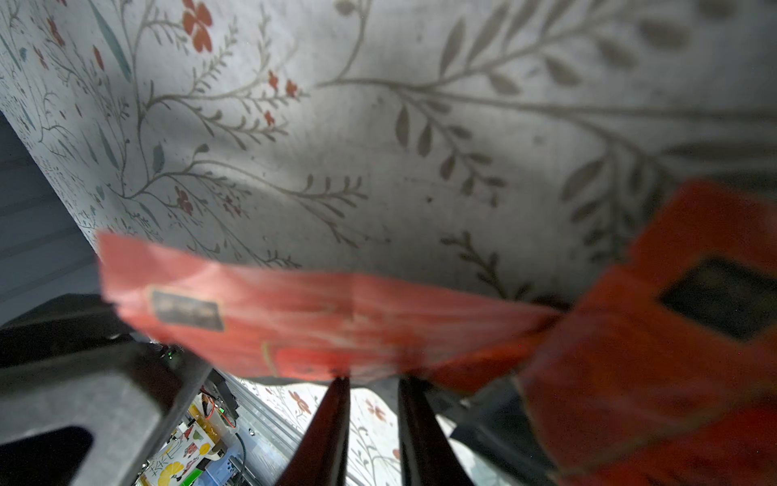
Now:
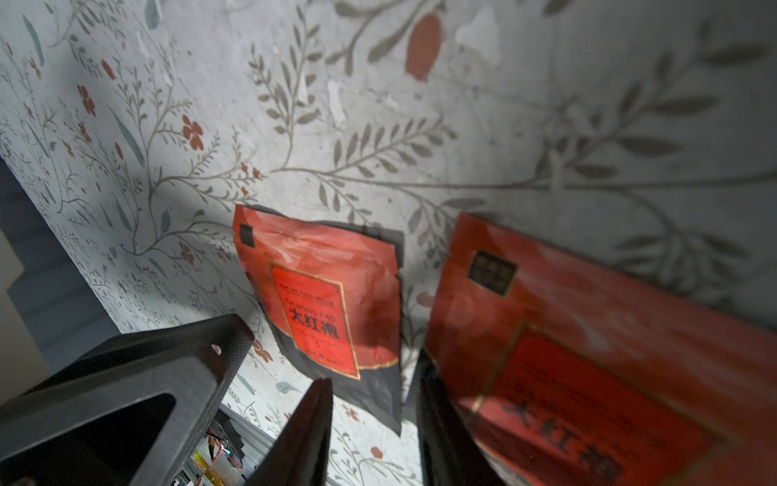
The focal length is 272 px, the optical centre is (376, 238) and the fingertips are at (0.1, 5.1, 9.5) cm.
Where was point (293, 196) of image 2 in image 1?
[347, 128]
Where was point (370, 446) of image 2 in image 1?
[392, 447]
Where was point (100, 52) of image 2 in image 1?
out of view
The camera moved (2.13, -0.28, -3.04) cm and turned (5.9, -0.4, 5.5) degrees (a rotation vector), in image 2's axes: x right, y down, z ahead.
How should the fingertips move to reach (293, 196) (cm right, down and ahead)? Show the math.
In image 1: (347, 128)
Lens distortion: small
Corrected for the turn = (347, 128) rotated by (-5.9, 0.4, -5.5) degrees = (341, 162)
Parallax in x = 341 − 293 = 48 px
Pixels from centre = 341 − 376 = -35 px
Depth = (focal length × move right − pixels from centre × move ahead) / parallax = (272 × 2.13 − (-35) × (-3.04)) / 48 = (579.36 − 106.4) / 48 = 472.96 / 48 = 9.9 cm
Right of the camera = (x − centre x) × depth / focal length = (293 − 376) × 9.9 / 272 = -3.0 cm
Down from the camera = (y − centre y) × depth / focal length = (196 − 238) × 9.9 / 272 = -1.5 cm
Offset = (right, down, depth) − fingertips = (-3.0, -1.5, 9.9) − (0.1, 5.1, 9.5) = (-3.1, -6.6, 0.4) cm
Between the fingers? no
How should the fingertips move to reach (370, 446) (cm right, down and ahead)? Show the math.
In image 1: (392, 447)
Lens distortion: small
Corrected for the turn = (392, 447) rotated by (-5.9, 0.4, -5.5) degrees = (419, 493)
Parallax in x = 419 − 370 = 49 px
Pixels from centre = 419 − 376 = 43 px
Depth = (focal length × move right − pixels from centre × move ahead) / parallax = (272 × 2.13 − 43 × (-3.04)) / 49 = (579.36 − (-130.72)) / 49 = 710.08 / 49 = 14.5 cm
Right of the camera ≈ -0.4 cm
Down from the camera ≈ 10.4 cm
Offset = (right, down, depth) − fingertips = (-0.4, 10.4, 14.5) − (0.1, 5.1, 9.5) = (-0.5, 5.3, 5.0) cm
Between the fingers? no
